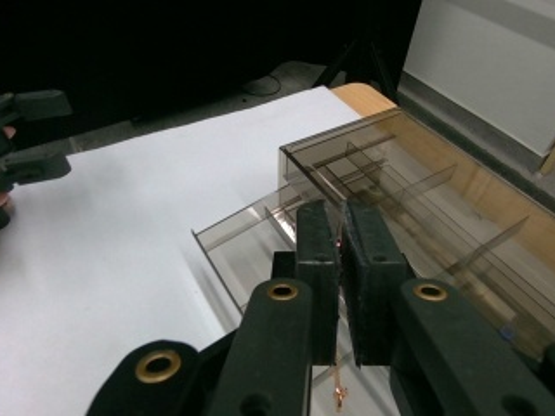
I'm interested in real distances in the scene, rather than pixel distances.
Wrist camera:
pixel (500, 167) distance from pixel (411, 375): 1.53 m.
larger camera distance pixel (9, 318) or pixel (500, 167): Pixel (500, 167).
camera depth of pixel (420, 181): 0.30 m.
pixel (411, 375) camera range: 0.07 m.
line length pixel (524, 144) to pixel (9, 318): 1.53 m.
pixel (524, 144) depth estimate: 1.31 m.
